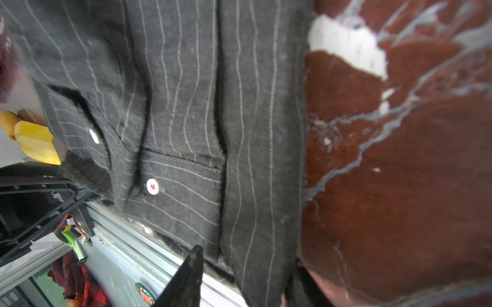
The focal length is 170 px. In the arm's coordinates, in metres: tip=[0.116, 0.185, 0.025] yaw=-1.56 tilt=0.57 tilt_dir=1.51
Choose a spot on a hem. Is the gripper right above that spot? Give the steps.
Hem: pixel (221, 102)
Going straight down, the gripper lands at: (237, 253)
Offset right in the picture ≈ -0.012 m
Offset up in the picture ≈ 0.073 m
Picture right, in the arm's axes = (cos(yaw), sin(yaw)) = (cos(-1.56), sin(-1.56)) = (0.011, -1.000)
Picture up, in the arm's axes = (-sin(yaw), cos(yaw)) = (1.000, 0.011)
Move = offset right * picture right + offset up * picture up = -0.012 * (0.011, -1.000) + 0.073 * (1.000, 0.011) = (0.073, 0.013) m
New position = tip + move = (0.116, 0.185) + (0.073, 0.013) = (0.189, 0.198) m
Length of the move = sqrt(0.073^2 + 0.013^2) = 0.074 m
Lined up (within 0.02 m)? 0.074 >= 0.02, so no
